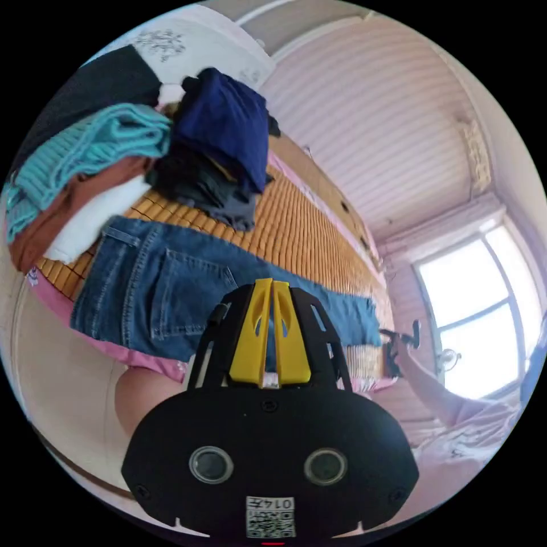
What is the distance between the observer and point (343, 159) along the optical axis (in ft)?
5.020

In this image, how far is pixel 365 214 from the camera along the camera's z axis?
2.081 meters

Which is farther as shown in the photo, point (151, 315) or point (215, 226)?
point (215, 226)

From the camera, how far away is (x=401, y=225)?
2.005 metres

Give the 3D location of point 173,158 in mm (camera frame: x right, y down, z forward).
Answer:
(-187, -222, 208)

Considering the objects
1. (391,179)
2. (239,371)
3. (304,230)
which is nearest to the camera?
(239,371)

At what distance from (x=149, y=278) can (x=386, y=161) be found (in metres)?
2.386

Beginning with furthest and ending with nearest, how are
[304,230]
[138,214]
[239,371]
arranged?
[304,230], [138,214], [239,371]

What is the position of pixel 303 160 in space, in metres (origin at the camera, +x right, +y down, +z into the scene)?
(0.276, -1.134, 1.285)

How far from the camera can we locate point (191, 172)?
24.4 cm

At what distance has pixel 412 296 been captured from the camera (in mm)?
1728

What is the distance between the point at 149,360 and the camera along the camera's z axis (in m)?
0.205

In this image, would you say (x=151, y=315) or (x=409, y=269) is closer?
(x=151, y=315)

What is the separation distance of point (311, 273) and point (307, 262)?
1.72 inches

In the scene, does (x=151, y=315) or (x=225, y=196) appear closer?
(x=151, y=315)

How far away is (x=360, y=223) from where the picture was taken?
5.964ft

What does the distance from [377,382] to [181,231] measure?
1203 mm

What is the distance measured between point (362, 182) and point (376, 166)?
0.303 meters

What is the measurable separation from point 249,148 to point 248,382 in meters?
0.337

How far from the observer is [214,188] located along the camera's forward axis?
0.304 metres

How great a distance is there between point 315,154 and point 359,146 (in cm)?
55.1

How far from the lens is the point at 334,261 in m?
0.814

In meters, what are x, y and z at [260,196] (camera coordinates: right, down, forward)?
(-0.058, -0.319, 0.570)
